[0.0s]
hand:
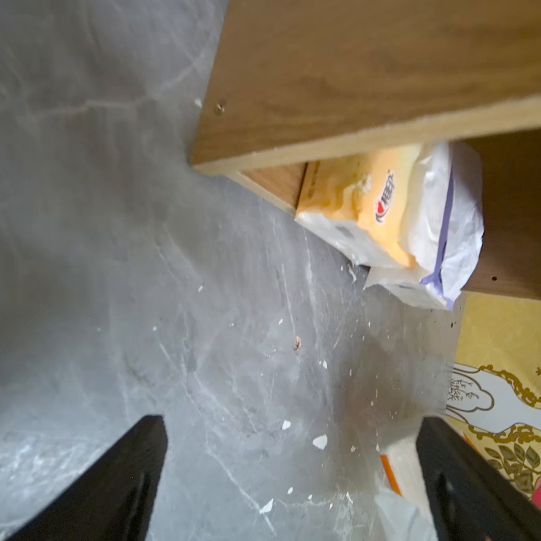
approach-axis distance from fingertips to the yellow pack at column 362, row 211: 4 inches
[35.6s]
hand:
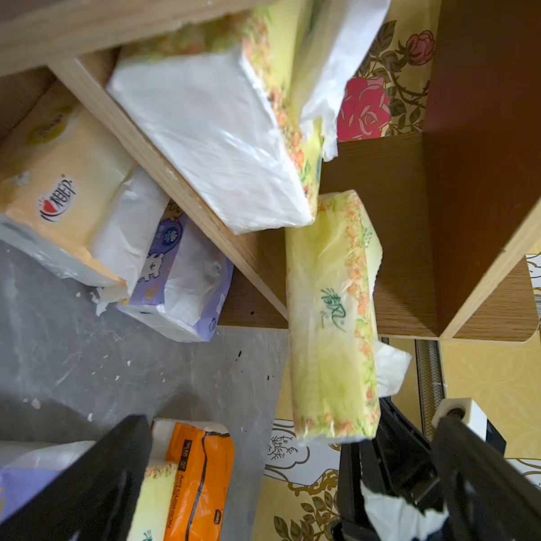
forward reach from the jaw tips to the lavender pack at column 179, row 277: 6 inches
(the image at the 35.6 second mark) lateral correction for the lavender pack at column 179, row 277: left
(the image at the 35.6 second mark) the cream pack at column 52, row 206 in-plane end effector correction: left by 5 inches; up by 1 inch
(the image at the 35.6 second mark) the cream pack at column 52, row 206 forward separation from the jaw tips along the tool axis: 4 inches
